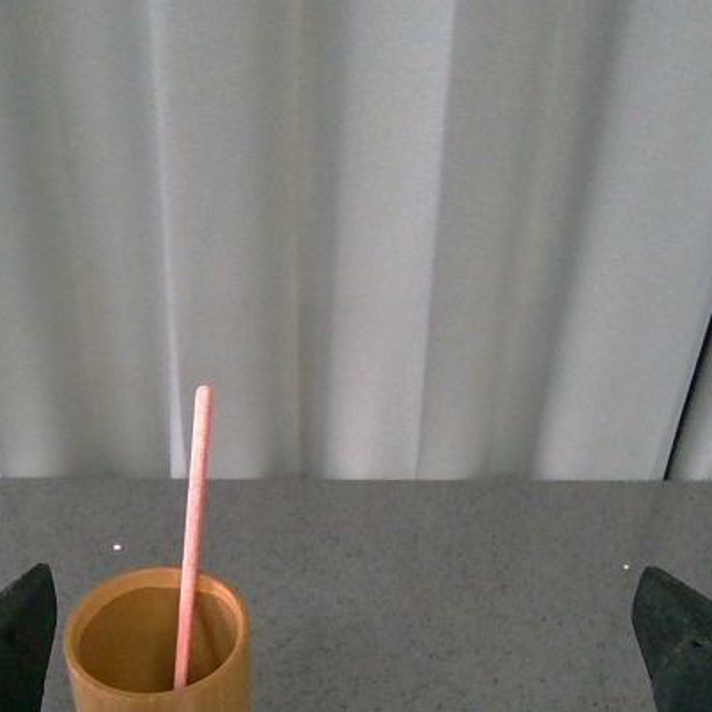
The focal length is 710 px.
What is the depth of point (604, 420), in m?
0.608
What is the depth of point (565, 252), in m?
0.547
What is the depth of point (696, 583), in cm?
51.9
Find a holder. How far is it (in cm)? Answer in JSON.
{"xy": [158, 702], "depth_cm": 27.6}
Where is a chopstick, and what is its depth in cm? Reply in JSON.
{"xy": [192, 526], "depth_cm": 32.2}
